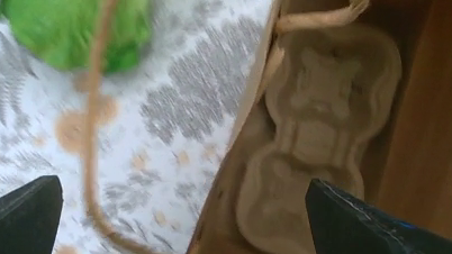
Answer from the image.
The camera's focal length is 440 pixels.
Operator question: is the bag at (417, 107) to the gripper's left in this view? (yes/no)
no
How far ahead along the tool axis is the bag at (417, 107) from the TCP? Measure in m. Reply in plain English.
Depth-wise, along the approach, the bag at (417, 107) lies in front of the fingers by 0.150 meters.
